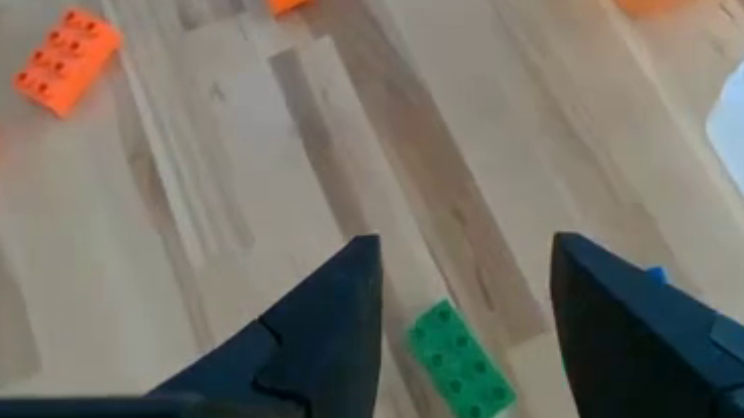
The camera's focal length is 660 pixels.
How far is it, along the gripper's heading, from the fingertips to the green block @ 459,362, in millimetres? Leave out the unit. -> 191
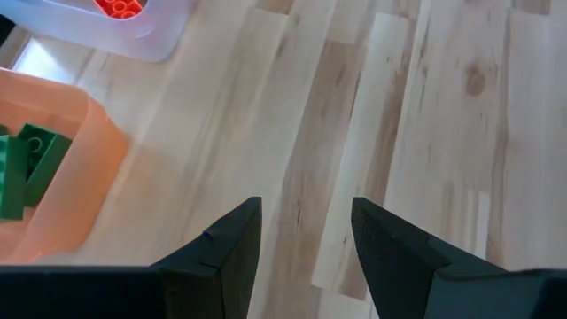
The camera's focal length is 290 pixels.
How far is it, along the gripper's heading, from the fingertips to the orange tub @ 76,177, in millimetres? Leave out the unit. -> 88
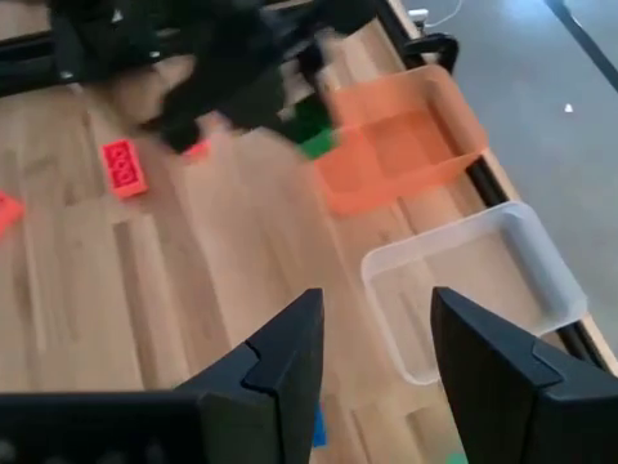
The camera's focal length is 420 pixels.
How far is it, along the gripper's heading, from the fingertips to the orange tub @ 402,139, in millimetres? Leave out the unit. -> 430
